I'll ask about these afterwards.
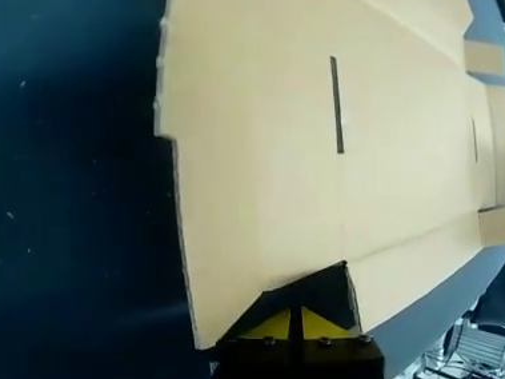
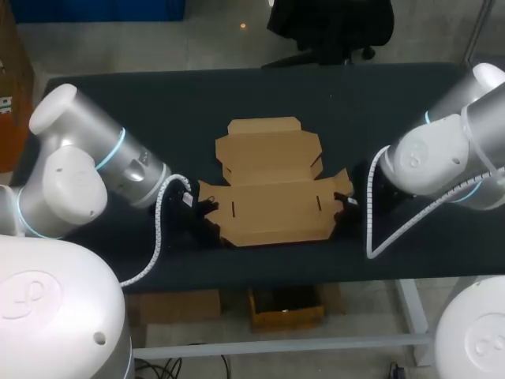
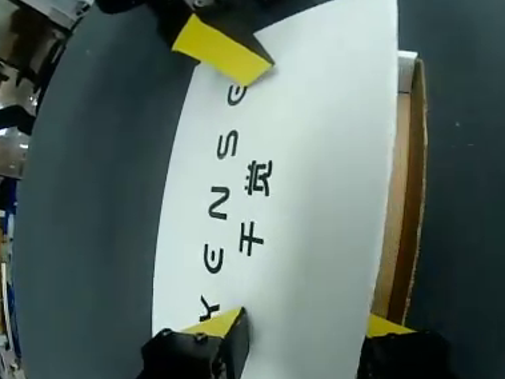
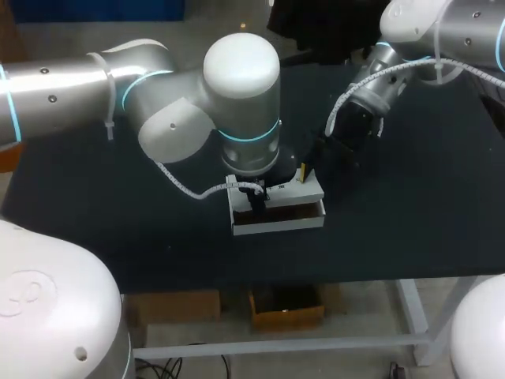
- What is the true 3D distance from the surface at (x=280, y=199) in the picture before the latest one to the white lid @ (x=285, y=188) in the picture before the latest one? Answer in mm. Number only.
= 5
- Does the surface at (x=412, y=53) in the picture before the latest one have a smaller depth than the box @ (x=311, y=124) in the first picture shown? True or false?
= false
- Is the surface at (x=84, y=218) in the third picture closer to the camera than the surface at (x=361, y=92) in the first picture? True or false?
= false
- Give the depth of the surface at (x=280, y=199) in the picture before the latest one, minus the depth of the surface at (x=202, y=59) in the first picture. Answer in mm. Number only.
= 34
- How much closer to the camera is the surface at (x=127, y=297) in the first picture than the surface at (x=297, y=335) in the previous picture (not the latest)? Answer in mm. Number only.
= 25
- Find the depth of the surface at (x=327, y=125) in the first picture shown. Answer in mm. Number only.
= 105
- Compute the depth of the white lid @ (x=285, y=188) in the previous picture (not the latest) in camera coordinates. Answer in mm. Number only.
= 110
